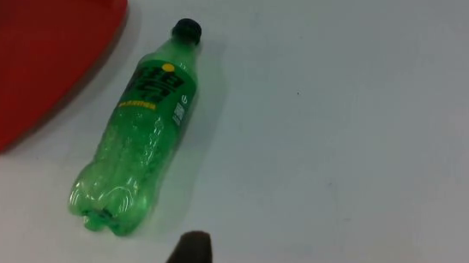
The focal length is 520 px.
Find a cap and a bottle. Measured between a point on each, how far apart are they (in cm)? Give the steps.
Cap: at (187, 29), depth ≈ 54.3 cm
Bottle: at (114, 190), depth ≈ 40.5 cm
Gap in the image plane ≈ 15.6 cm
Depth gap = 54.3 - 40.5 = 13.8 cm
Distance = sqrt(gap in the image plane^2 + depth gap^2) = sqrt(15.6^2 + 13.8^2) = 20.8 cm
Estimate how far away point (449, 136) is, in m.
0.48
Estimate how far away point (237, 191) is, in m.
0.46
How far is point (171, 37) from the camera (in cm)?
54.8
